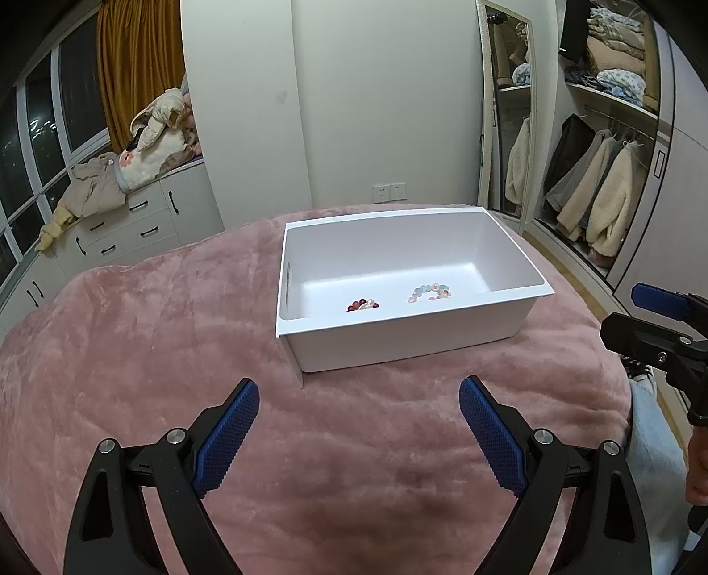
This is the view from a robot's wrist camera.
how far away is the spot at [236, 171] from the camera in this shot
Roughly 0.904m
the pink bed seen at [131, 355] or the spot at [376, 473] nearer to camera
The spot at [376, 473]
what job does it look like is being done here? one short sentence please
it looks like beaded jewellery is being picked up from or placed into a white bin.
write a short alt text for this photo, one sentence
a gripper with blue pads reaches toward a white bin on a fuzzy pink cover in a bedroom.
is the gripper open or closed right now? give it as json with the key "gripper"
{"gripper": "open"}
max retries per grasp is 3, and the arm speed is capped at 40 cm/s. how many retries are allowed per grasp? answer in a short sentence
up to 3 retries are allowed per grasp.
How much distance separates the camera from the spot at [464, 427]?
Roughly 0.241m
